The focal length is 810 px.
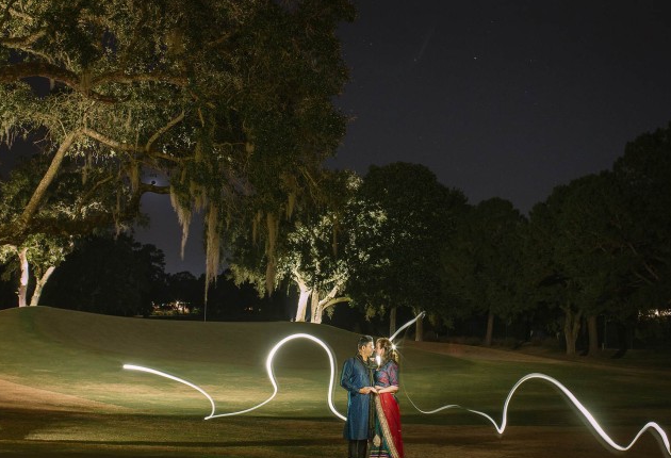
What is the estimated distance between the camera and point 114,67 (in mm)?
19759

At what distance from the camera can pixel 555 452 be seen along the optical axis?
1662 centimetres

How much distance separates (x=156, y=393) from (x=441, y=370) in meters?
19.3

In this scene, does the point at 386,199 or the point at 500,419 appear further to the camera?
the point at 386,199

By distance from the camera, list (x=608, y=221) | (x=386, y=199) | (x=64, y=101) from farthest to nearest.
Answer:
(x=386, y=199)
(x=608, y=221)
(x=64, y=101)

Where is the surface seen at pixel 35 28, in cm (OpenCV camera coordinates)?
(-681, -456, 1839)

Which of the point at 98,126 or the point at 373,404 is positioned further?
the point at 98,126

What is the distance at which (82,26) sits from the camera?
19.6 metres

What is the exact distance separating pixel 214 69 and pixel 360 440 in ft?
34.3

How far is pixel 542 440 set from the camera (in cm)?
1847

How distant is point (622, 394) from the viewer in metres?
35.2

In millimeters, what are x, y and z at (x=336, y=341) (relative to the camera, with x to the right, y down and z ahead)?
(29, 6379, 46245)

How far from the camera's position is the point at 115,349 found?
3872 centimetres

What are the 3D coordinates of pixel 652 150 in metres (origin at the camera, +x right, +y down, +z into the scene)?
(21.31, -5.27, 55.21)

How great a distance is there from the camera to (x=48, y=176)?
742 inches

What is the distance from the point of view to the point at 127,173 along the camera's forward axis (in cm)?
2188

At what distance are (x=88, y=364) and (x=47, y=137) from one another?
14936 mm

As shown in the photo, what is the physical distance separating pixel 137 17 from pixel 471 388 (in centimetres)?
2352

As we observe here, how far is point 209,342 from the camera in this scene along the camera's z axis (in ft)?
142

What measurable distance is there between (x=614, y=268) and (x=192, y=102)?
44.7 metres

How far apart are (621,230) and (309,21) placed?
141ft

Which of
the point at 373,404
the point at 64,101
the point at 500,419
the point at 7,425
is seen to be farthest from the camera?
the point at 500,419
